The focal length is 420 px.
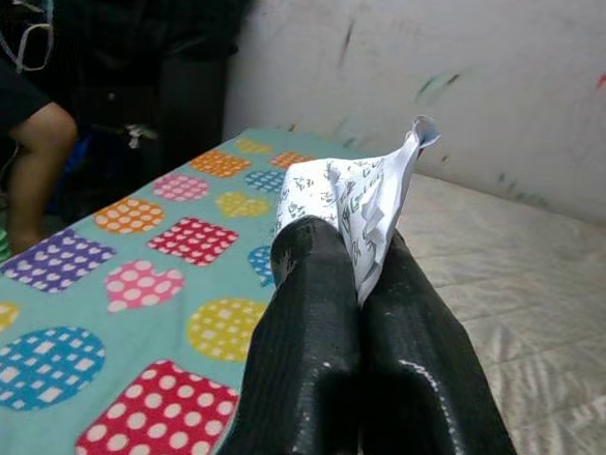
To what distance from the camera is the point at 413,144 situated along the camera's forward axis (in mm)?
75

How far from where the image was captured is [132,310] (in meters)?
0.648

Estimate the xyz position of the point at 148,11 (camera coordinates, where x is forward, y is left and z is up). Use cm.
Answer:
(107.4, 39.6, 55.2)

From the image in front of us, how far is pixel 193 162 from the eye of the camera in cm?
112.6

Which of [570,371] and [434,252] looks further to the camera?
[434,252]

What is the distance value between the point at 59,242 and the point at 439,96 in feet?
3.633

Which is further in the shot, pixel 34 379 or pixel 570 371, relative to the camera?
pixel 570 371

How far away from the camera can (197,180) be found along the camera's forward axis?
41.14 inches

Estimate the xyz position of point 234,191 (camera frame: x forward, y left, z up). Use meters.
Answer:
(1.034, 0.167, 0.088)

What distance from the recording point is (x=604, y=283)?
3.146 ft

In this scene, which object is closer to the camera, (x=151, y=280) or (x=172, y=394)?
(x=172, y=394)

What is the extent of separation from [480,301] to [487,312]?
1.23 inches

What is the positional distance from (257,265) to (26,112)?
724mm

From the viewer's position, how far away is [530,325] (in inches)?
30.46

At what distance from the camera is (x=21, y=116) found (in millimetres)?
1026

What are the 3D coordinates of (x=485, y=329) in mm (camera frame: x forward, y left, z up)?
(745, -322, -179)

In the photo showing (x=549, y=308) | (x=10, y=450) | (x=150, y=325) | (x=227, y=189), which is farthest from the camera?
(x=227, y=189)

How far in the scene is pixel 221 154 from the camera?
3.931 feet

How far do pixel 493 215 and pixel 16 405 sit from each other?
1145 millimetres

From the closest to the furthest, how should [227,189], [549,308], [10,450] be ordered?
1. [10,450]
2. [549,308]
3. [227,189]

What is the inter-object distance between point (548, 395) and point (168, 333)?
571 millimetres

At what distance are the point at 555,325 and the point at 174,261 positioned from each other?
0.714 metres

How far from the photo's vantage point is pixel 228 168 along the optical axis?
113.5 centimetres
